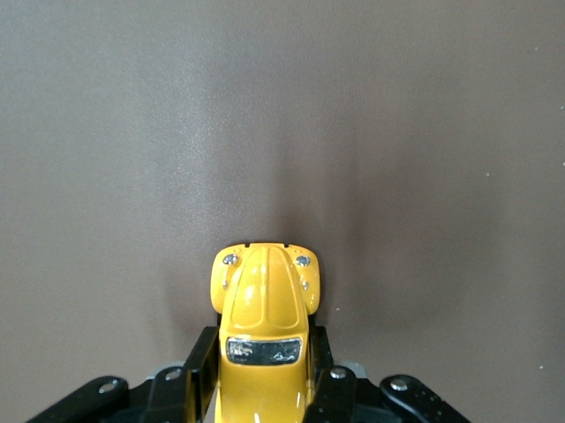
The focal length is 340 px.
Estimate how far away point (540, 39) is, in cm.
14.7
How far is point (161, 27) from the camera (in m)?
0.143
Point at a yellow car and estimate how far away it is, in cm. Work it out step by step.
Location: (266, 284)
Endpoints: (219, 333), (307, 333)
Apparent size = 307 − 219 = 88 px
Real size ≈ 3.5 cm
Depth = focal length × real size / apparent size = 340 × 3.5 / 88 = 13.5 cm
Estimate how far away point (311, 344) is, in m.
0.141
